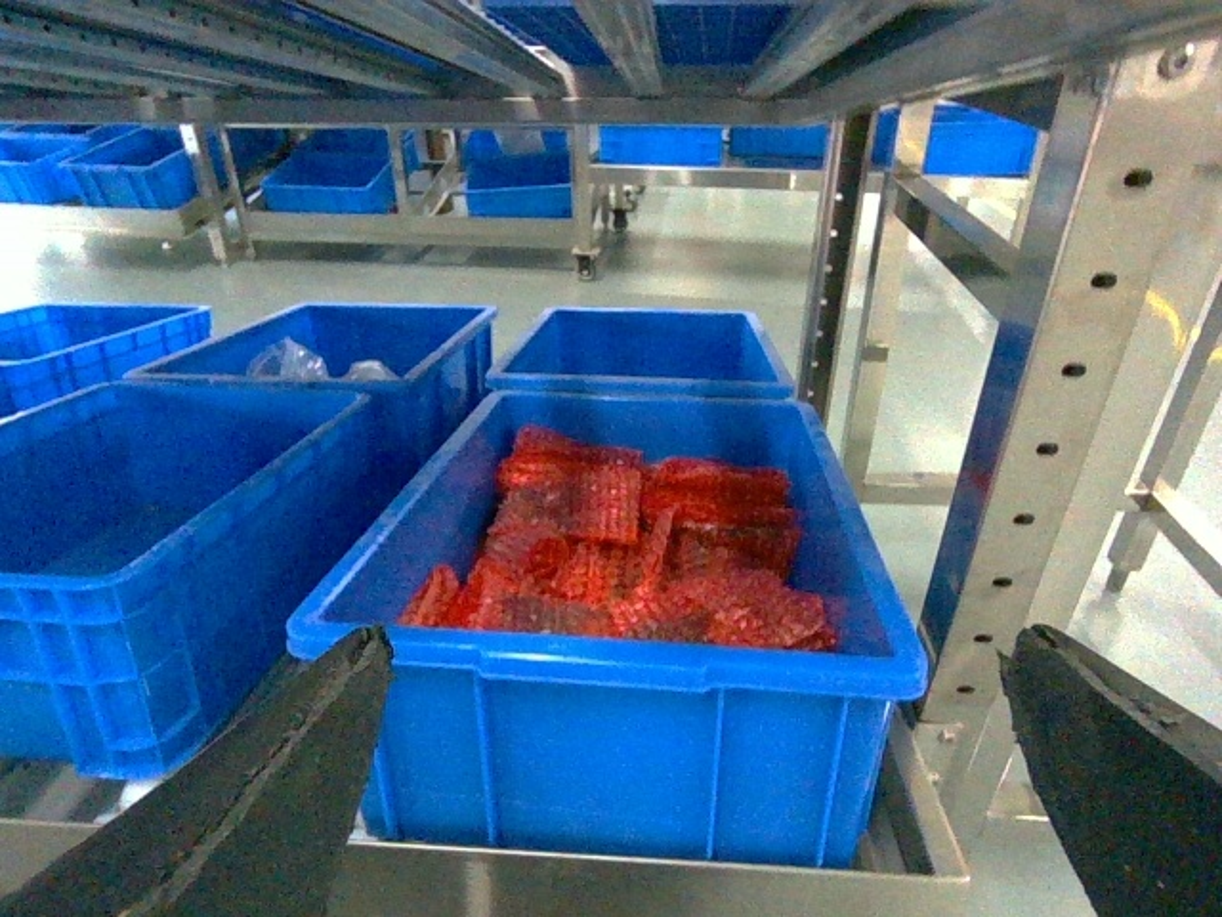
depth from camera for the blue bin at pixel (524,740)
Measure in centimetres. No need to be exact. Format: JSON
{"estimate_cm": 44}
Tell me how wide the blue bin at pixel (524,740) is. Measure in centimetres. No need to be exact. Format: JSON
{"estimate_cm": 35}
